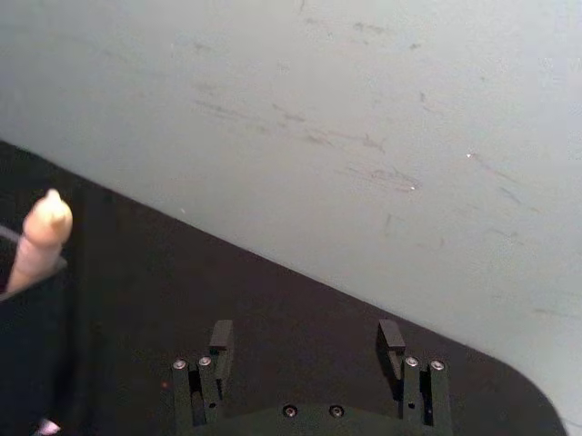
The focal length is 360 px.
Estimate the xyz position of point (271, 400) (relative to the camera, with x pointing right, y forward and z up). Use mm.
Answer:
(-14, 287, -147)

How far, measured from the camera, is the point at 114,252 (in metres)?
0.383

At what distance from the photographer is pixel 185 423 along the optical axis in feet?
0.366

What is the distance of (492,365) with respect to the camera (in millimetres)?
407

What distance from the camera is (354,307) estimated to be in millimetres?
426

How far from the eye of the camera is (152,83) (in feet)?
1.428

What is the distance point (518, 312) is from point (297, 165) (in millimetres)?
301

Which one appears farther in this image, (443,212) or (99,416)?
(443,212)

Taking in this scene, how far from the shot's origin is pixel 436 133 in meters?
0.361

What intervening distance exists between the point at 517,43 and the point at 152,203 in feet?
1.493

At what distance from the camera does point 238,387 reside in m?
0.288

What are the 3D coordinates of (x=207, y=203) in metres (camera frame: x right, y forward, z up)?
(-0.107, 0.471, 0.019)

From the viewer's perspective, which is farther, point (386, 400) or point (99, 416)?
point (386, 400)

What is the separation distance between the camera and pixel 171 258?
1.326 ft

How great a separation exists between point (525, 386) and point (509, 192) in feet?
0.721

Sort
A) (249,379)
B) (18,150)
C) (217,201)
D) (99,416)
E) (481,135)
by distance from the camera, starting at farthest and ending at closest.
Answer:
(18,150) → (217,201) → (481,135) → (249,379) → (99,416)

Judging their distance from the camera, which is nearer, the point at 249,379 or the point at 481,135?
the point at 249,379

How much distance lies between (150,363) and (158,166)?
274 mm

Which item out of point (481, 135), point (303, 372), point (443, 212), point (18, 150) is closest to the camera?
point (303, 372)

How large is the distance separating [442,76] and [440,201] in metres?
0.126

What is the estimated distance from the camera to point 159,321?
0.321m

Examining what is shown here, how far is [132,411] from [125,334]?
0.225 feet

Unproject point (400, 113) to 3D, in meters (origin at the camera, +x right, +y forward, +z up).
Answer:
(0.114, 0.365, 0.107)
